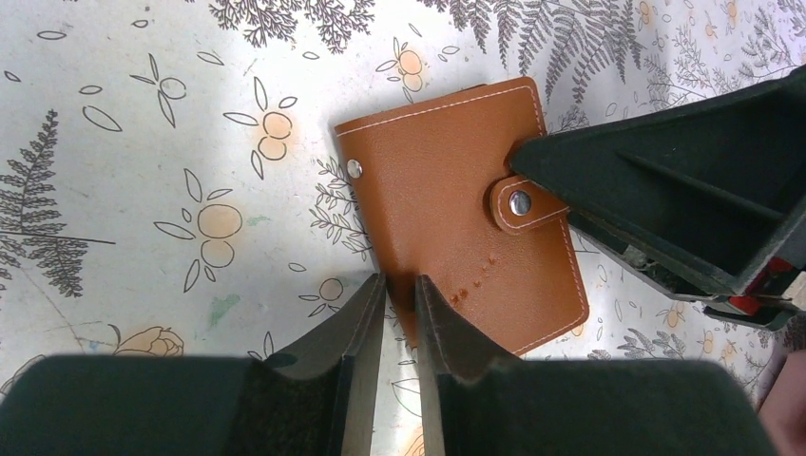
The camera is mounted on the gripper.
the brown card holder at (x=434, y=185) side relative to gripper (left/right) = Right.
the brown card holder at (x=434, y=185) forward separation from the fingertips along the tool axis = 2.6 cm.
